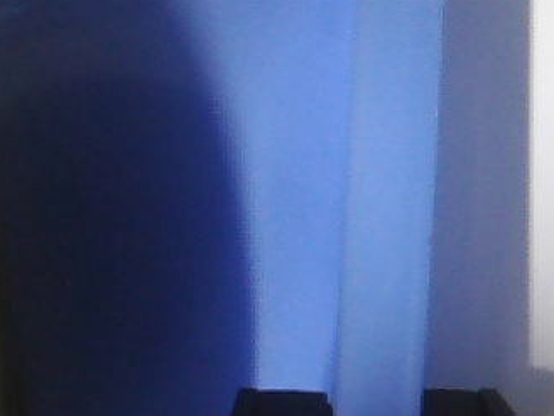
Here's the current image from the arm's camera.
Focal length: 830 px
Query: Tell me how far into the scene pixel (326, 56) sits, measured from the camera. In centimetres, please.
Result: 17.1 centimetres from the camera.
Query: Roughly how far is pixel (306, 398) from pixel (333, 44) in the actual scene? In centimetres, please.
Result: Estimated: 9.0 centimetres.
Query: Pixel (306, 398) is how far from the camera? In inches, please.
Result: The depth is 4.0 inches.
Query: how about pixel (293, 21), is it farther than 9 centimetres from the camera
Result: yes
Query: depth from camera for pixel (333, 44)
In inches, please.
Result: Approximately 6.7 inches.
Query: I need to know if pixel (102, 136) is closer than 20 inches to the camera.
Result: yes
